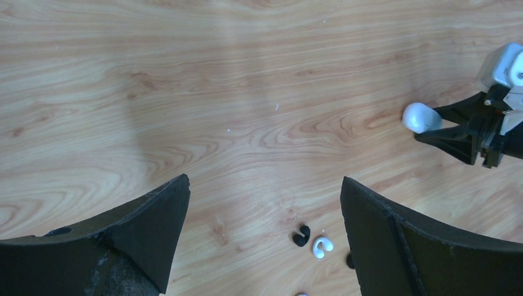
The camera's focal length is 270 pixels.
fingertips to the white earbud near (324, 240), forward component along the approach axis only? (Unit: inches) approximately 1.9 in
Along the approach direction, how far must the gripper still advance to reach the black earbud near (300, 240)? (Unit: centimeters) approximately 4.2 cm
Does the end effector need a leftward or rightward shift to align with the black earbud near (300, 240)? right
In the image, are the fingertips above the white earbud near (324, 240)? yes
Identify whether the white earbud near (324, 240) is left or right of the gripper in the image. right
